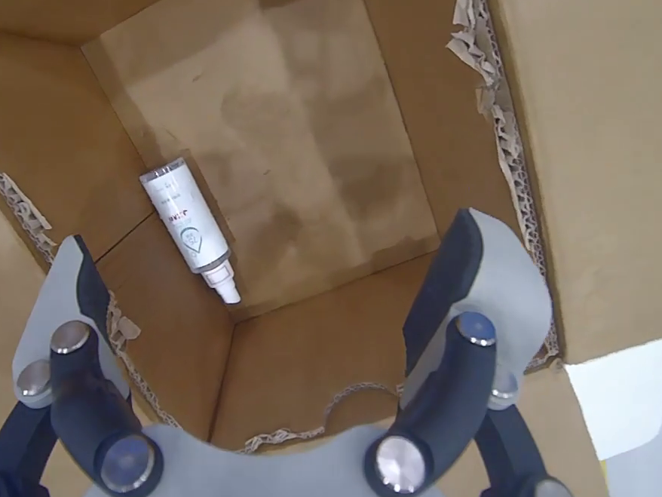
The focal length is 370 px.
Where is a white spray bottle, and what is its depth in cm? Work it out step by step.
Location: (190, 226)
Edge pixels: (160, 167), (236, 304)
Apparent size = sqrt((236 - 160)^2 + (304 - 167)^2) = 157 px
Real size ≈ 14.0 cm
Distance = focal length * real size / apparent size = 370 * 14.0 / 157 = 33.0 cm
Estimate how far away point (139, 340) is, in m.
0.234
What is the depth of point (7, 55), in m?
0.213
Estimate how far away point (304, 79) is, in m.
0.302
